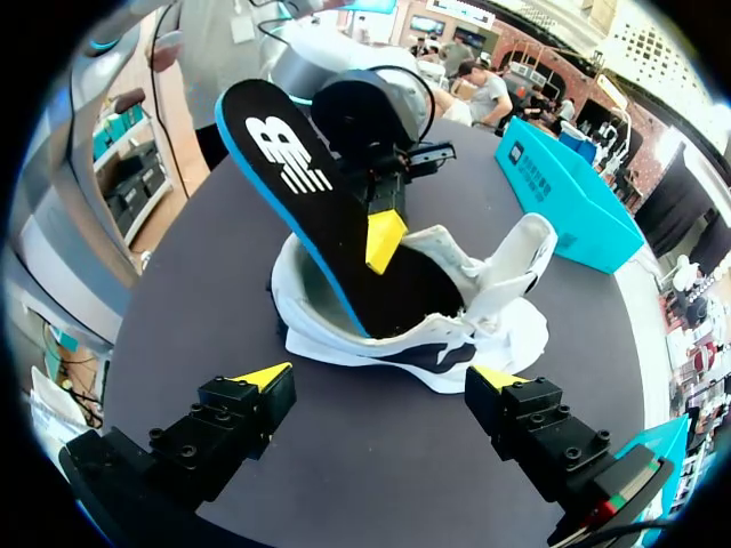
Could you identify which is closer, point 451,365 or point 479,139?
point 451,365

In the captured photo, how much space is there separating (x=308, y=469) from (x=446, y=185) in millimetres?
478

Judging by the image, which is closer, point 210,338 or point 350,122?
point 350,122

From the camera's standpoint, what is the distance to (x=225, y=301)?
0.23m

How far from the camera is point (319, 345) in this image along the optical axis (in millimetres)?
214

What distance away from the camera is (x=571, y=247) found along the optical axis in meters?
0.35

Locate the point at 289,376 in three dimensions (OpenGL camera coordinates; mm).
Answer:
(-45, -46, -105)

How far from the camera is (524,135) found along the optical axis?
413mm

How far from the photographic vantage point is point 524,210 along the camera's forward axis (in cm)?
42.9

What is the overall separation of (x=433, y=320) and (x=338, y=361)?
0.367ft

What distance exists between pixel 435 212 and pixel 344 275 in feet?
0.94

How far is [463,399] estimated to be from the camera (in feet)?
0.73

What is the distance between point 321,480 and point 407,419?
0.339 ft

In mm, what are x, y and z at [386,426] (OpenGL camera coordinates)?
(5, -138, -198)

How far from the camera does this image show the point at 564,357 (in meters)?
0.27

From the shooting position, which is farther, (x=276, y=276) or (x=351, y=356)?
(x=351, y=356)

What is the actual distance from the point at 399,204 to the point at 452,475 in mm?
256

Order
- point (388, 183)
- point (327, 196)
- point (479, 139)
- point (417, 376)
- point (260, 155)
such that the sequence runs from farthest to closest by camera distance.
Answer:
point (479, 139)
point (417, 376)
point (388, 183)
point (327, 196)
point (260, 155)

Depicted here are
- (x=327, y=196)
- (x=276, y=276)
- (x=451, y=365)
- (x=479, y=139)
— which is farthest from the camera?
(x=479, y=139)

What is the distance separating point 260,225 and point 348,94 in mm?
224

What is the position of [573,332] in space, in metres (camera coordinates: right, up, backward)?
(0.312, -0.084, -0.292)

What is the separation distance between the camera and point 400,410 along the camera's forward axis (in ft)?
0.68

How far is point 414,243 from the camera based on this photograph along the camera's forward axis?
0.595 feet
